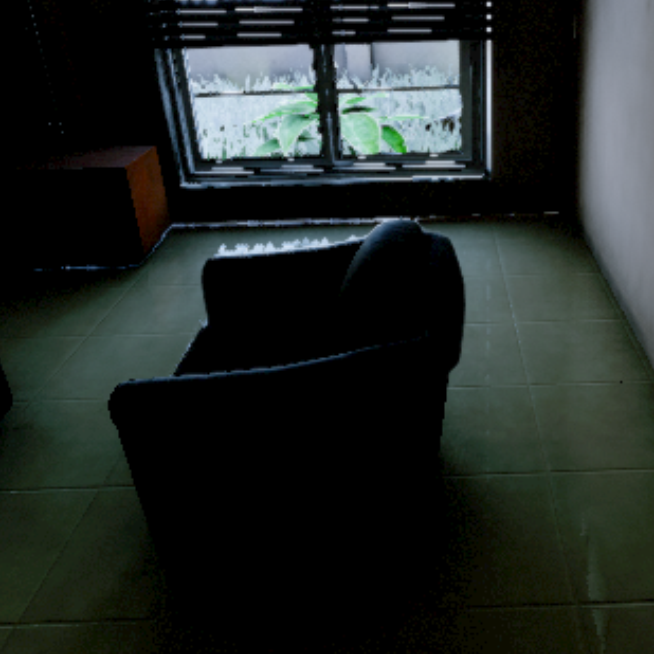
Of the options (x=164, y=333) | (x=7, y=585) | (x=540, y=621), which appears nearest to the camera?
(x=540, y=621)

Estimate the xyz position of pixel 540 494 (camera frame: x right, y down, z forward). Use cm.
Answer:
(71, 53, 218)

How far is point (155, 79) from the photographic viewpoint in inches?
162

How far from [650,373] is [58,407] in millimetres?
2379

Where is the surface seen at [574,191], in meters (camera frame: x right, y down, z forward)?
(1.59, -0.87, 4.03)

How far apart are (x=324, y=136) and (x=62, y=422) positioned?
2.28m

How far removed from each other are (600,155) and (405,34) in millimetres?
1349

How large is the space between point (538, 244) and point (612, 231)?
68 cm

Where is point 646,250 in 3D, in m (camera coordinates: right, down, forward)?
(1.35, -0.32, 2.64)

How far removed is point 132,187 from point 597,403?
268 centimetres

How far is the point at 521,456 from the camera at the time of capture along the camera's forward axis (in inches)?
92.1

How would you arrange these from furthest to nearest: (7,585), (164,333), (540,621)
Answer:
(164,333), (7,585), (540,621)

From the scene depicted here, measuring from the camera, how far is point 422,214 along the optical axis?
14.3 ft

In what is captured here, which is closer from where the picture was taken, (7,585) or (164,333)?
(7,585)

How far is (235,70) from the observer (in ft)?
33.5

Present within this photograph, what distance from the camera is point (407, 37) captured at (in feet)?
12.3

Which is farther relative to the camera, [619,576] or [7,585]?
[7,585]

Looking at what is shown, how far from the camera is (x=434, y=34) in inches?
147

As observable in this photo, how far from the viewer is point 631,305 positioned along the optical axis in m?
2.92

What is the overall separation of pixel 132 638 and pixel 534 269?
2.51 metres

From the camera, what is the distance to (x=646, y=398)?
8.21ft

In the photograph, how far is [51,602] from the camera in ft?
7.01
